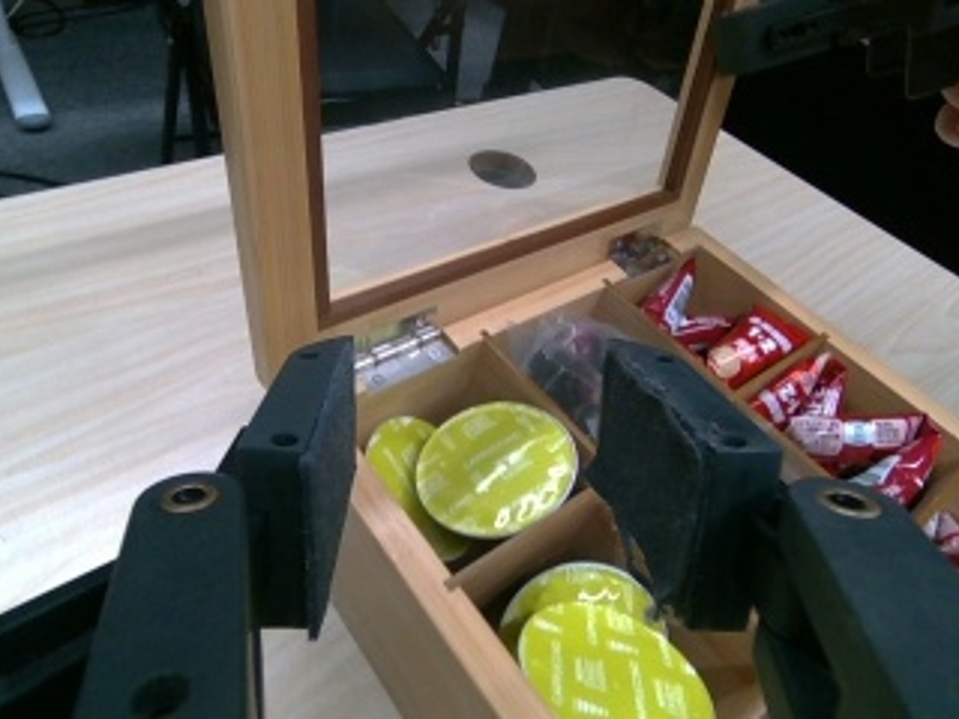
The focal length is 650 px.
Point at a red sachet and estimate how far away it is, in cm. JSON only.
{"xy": [762, 337], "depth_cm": 27.0}
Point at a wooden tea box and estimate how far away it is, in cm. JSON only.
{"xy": [433, 226], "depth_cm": 23.3}
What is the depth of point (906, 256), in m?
0.48
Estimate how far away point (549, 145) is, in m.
0.25
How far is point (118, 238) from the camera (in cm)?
35.2
